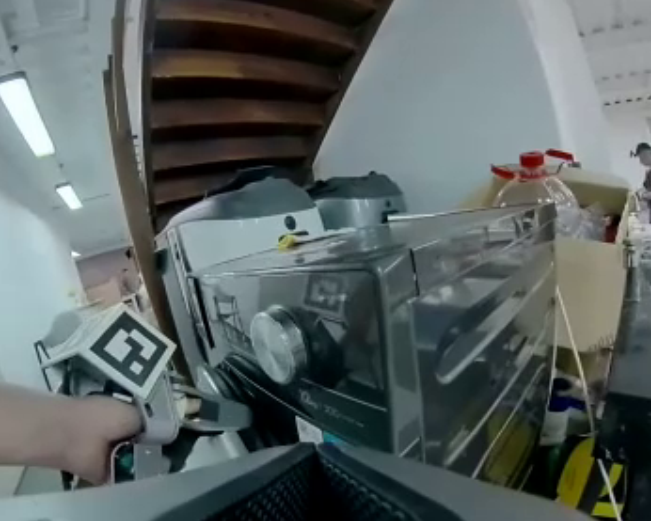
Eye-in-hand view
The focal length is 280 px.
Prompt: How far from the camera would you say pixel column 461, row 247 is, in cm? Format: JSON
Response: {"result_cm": 20}

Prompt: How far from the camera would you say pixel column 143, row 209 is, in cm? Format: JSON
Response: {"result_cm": 162}

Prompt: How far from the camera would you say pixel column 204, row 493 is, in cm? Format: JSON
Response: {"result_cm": 6}

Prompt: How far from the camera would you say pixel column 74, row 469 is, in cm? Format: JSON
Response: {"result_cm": 14}

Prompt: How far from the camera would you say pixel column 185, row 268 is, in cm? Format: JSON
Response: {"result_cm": 93}

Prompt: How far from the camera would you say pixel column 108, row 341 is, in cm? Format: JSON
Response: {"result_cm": 18}

